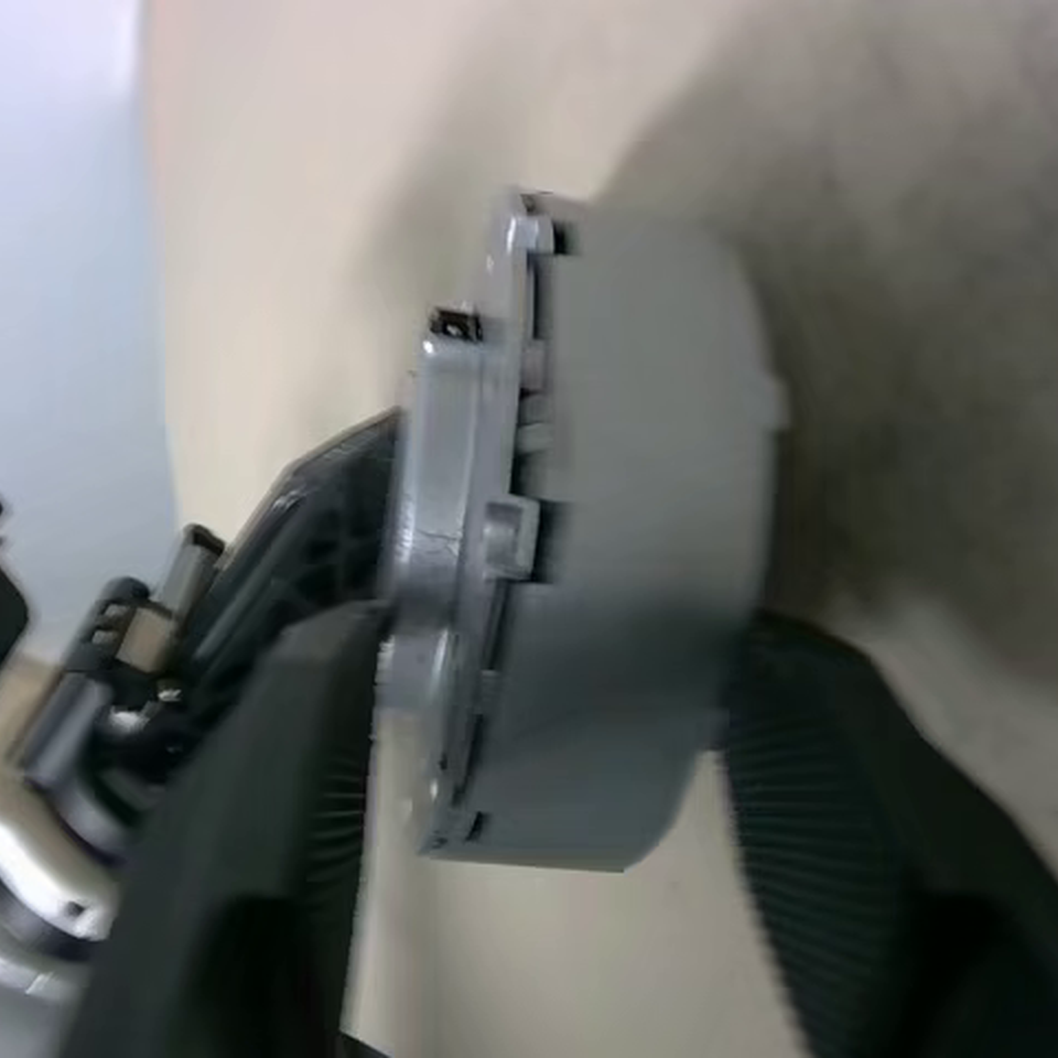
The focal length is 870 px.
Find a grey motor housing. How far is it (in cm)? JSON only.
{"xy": [583, 512], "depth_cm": 8.5}
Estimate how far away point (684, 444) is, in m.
0.09
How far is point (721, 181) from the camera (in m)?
0.12
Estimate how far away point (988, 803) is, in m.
0.07
